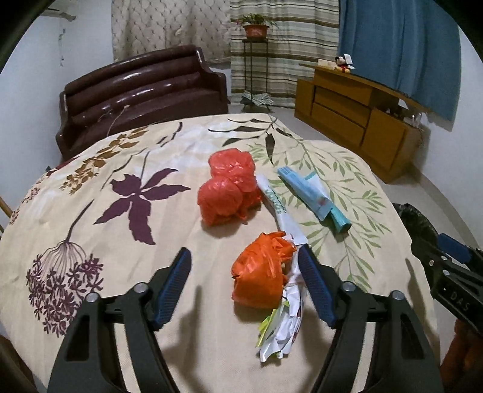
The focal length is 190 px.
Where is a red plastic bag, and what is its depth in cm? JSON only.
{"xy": [229, 190], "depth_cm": 15.9}
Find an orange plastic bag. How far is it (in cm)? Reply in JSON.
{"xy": [259, 272], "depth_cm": 10.3}
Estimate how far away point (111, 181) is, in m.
0.23
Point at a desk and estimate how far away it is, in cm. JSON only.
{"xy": [173, 332], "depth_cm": 10.4}
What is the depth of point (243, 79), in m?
2.03
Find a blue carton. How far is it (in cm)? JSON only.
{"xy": [314, 196], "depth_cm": 17.9}
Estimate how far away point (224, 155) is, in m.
0.19
